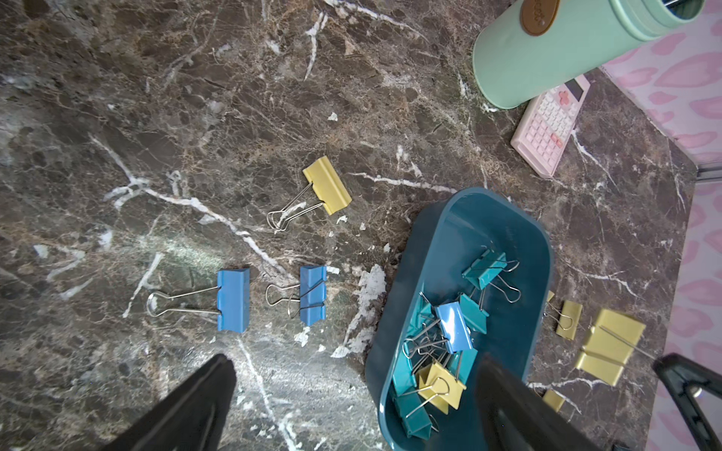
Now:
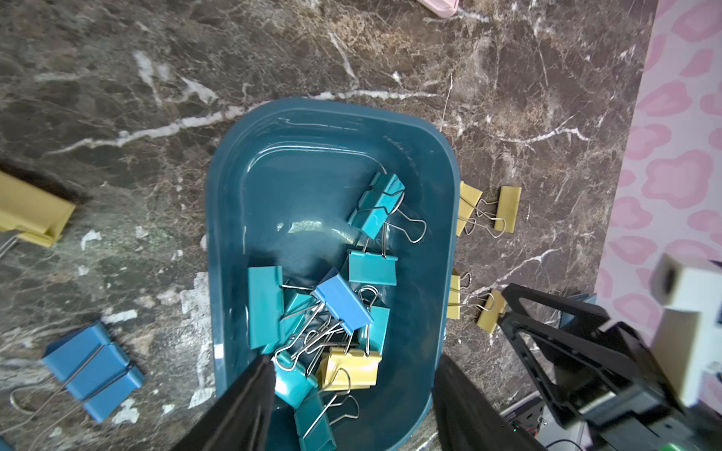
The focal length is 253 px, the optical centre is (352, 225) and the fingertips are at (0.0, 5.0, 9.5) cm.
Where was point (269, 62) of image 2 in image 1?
[449, 168]
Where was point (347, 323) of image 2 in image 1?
[450, 342]
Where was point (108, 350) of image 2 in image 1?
[322, 285]
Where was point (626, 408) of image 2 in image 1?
out of view
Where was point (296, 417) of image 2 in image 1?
[398, 402]
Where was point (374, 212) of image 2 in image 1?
[488, 270]
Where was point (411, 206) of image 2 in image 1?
[508, 279]
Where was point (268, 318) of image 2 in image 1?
[415, 308]
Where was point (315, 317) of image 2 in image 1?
[429, 329]
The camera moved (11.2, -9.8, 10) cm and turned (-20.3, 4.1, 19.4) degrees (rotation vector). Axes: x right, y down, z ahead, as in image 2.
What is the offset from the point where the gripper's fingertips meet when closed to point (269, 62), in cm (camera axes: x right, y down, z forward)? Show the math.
In image 1: (449, 168)
Lens distortion: small
With the camera's turn undone = (449, 168) rotated by (20.3, -4.1, -19.4) degrees = (400, 32)
Shift in x = 400 - 269 = 131 px
Pixels from centre = 400 - 352 = 48 px
Depth = (focal length * move right - pixels from centre * move ahead) / shift = (253 * 11.2 - 48 * 10) / 131 = (2833.6 - 480) / 131 = 2353.6 / 131 = 18.0 cm
Right of the camera ≈ -5.9 cm
Down from the camera ≈ -10.9 cm
Offset = (right, down, depth) - fingertips = (-5.9, -10.9, 18.0) - (0.0, 5.0, 9.5) = (-5.9, -15.9, 8.5) cm
Is that point where the fingertips would close? no
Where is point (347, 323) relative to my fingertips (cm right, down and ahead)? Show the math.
In image 1: (450, 342)
Lens distortion: small
With the camera's turn undone = (450, 342) rotated by (20.3, -4.1, -19.4) degrees = (440, 213)
Shift in y = 213 - 323 = -110 px
Pixels from centre = 213 - 225 = -12 px
Depth = (focal length * move down - pixels from centre * move ahead) / shift = (253 * (-9.8) - (-12) * 10) / (-110) = (-2479.4 - (-120)) / (-110) = -2359.4 / (-110) = 21.4 cm
Right of the camera ≈ -0.5 cm
Down from the camera ≈ 7.8 cm
Offset = (right, down, depth) - fingertips = (-0.5, 7.8, 21.4) - (0.0, 5.0, 9.5) = (-0.5, 2.8, 11.9) cm
Is that point where the fingertips would close? no
